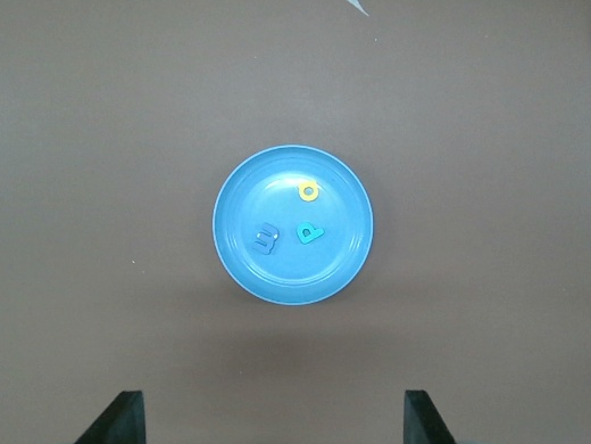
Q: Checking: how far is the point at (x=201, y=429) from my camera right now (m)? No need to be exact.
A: Its depth is about 0.59 m.
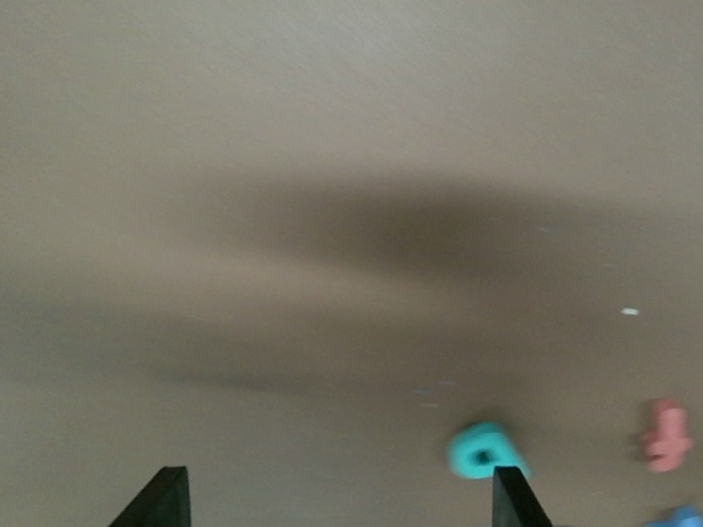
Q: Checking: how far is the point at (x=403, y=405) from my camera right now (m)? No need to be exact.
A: Its depth is about 0.23 m.
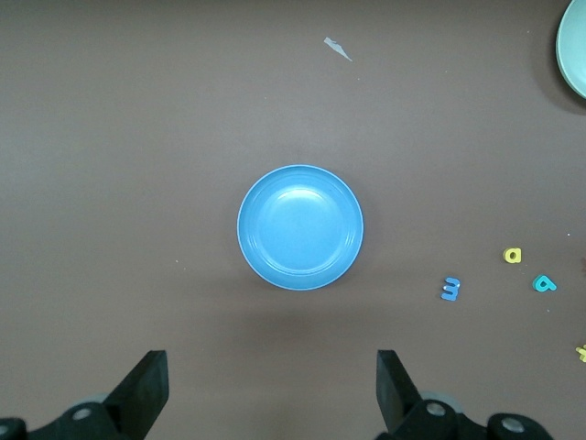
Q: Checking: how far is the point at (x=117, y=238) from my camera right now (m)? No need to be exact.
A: Its depth is about 0.59 m.
